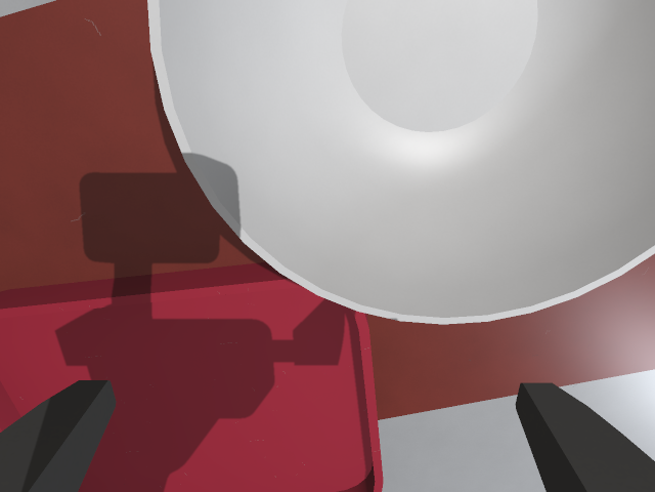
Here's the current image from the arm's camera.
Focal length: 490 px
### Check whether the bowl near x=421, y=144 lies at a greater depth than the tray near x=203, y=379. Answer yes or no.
no

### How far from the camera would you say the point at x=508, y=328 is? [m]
0.262 m

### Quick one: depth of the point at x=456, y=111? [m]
0.203 m

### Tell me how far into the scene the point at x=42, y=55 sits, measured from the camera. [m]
0.195 m

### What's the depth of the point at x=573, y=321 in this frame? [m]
0.260 m

